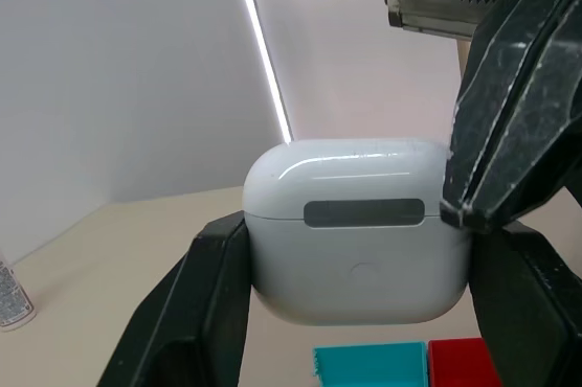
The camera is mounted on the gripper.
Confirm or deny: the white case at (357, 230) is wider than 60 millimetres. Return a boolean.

false

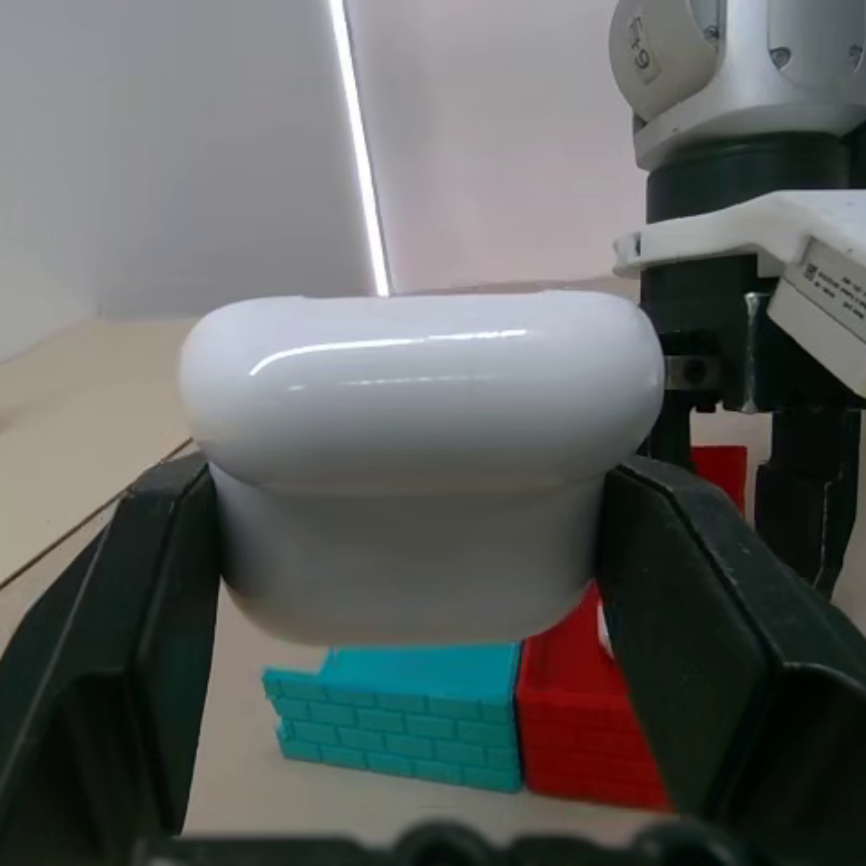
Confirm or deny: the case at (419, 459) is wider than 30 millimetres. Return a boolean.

true

